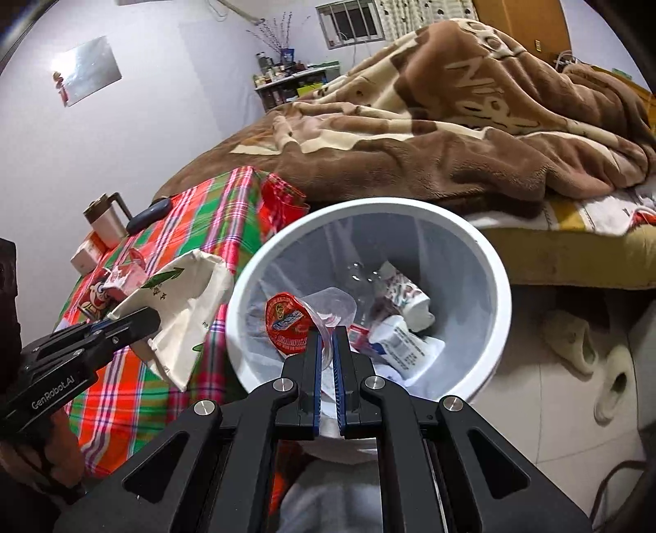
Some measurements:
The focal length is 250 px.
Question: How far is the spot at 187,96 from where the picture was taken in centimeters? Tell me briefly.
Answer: Roughly 124.7 cm from the viewpoint.

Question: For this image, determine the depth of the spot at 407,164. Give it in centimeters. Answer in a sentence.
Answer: It's about 43.0 cm away.

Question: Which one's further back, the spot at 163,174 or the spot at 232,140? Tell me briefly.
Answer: The spot at 163,174.

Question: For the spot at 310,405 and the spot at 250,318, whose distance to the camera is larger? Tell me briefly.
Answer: The spot at 250,318, by depth.

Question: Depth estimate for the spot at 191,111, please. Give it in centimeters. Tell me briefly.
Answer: Somewhere near 131.6 cm.

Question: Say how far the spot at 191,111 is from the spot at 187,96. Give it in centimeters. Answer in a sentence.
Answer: It comes to 12.3 cm.

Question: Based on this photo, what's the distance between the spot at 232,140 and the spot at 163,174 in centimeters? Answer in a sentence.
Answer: I'd say 75.5 cm.

